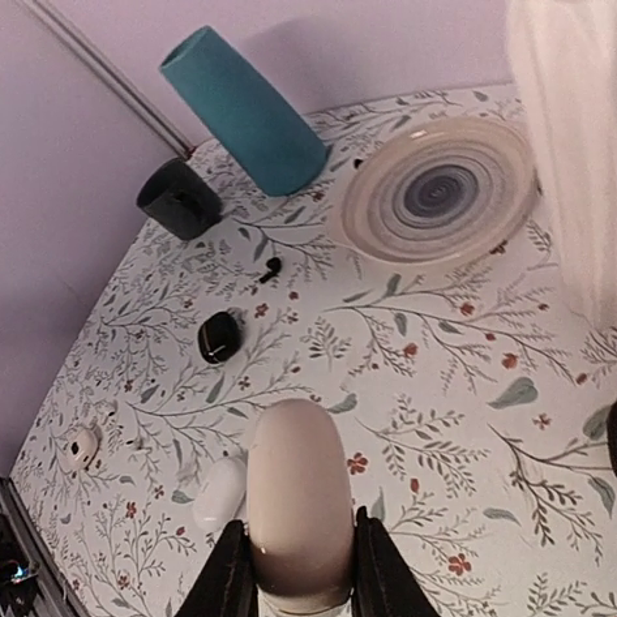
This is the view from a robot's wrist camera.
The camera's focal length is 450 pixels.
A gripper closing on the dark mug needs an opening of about 8.0 cm.
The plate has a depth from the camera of 37.7 cm.
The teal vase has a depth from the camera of 44.0 cm.
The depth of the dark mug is 54.5 cm.
